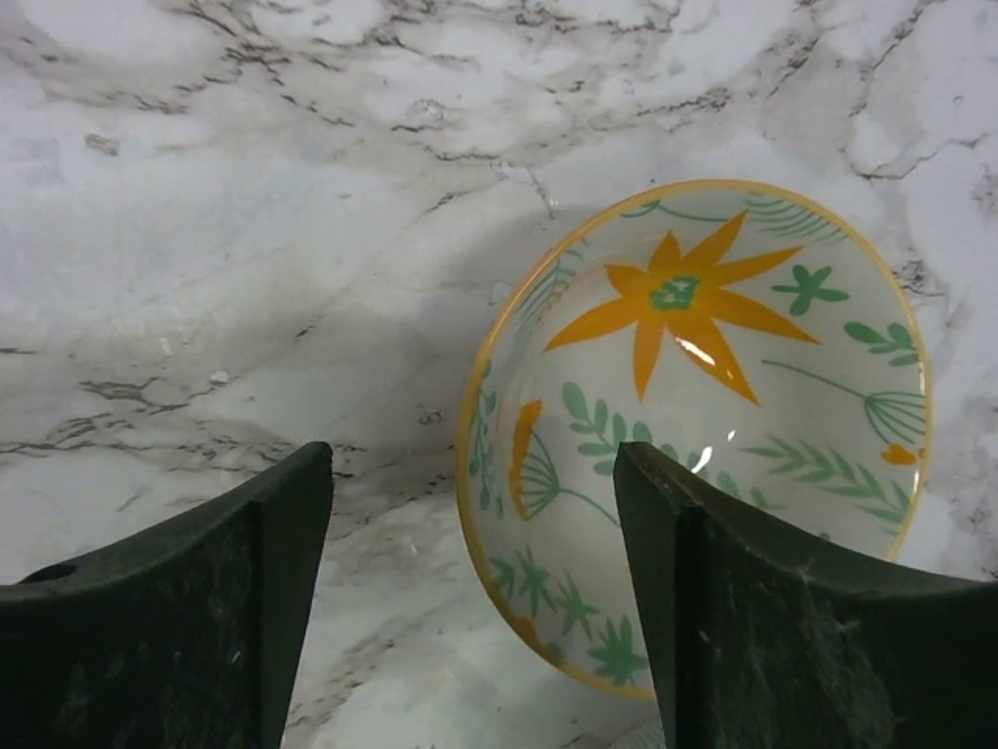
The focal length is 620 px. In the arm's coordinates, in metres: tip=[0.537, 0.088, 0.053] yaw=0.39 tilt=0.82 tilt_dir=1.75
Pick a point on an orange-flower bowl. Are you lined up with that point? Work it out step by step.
Orange-flower bowl: pixel (702, 423)
Spot straight below the gripper: (473, 452)
Gap right in the image ~ 0.075 m
Gap up in the image ~ 0.002 m
Image right, in the arm's axes = (cos(yaw), sin(yaw)) = (cos(0.39), sin(0.39)) = (0.925, 0.380)
Image up, in the arm's axes = (-sin(yaw), cos(yaw)) = (-0.380, 0.925)
Move = gap right * image right + gap up * image up = 0.075 * (0.925, 0.380) + 0.002 * (-0.380, 0.925) = (0.069, 0.030) m
Goal = tip + move = (0.537, 0.088) + (0.069, 0.030) = (0.606, 0.118) m
Distance to move = sqrt(0.069**2 + 0.030**2) = 0.075 m
Lined up (within 0.02 m)? 0.075 >= 0.02, so no
